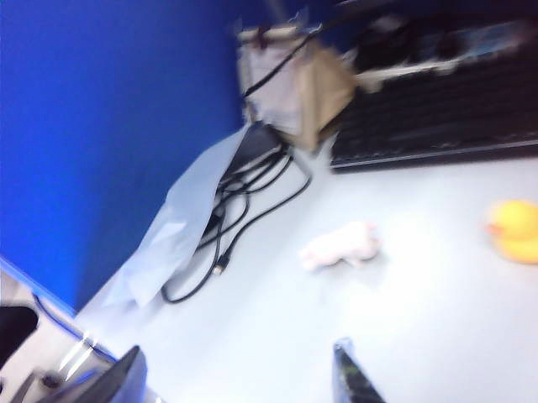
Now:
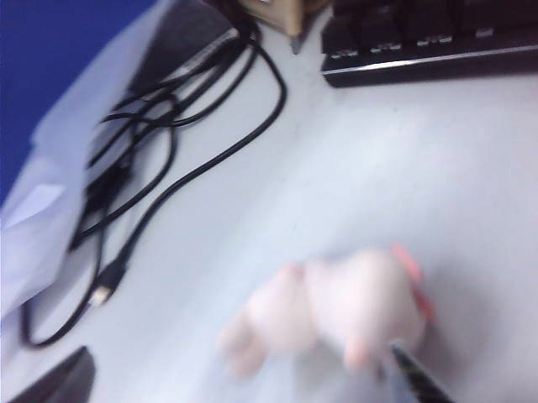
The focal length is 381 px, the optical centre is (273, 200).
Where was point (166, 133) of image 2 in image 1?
[241, 197]
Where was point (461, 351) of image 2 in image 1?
[389, 254]
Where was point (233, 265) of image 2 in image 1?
[292, 247]
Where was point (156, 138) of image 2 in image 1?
[235, 200]
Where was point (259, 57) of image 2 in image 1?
[291, 161]
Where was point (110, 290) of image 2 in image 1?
[223, 268]
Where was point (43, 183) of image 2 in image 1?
[171, 222]
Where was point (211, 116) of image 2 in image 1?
[267, 188]
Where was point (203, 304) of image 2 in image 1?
[279, 263]
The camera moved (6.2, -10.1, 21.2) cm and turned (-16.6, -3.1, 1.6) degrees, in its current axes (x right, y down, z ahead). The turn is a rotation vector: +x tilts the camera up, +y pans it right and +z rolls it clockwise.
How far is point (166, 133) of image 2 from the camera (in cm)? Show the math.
Match in image 1: (241, 197)
Lens distortion: small
Without the rotation = (241, 197) rotated by (16.6, 3.1, -1.6) degrees = (259, 84)
Parallax in x = 259 − 166 = 93 px
Pixels from centre = 259 − 273 = -14 px
Depth = (focal length × move right − pixels from centre × move ahead) / parallax = (381 × 6.2 − (-14) × 21.2) / 93 = (2362.2 − (-296.8)) / 93 = 2659 / 93 = 28.6 cm
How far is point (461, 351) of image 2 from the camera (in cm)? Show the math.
Match in image 1: (389, 254)
Lens distortion: small
Without the rotation = (389, 254) rotated by (16.6, 3.1, -1.6) degrees = (412, 139)
Parallax in y = 139 − 351 = -212 px
Pixels from centre = 139 − 200 = -61 px
Depth = (focal length × move down − pixels from centre × move ahead) / parallax = (381 × (-10.1) − (-61) × 21.2) / (-212) = (-3848.1 − (-1293.2)) / (-212) = -2554.9 / (-212) = 12.1 cm
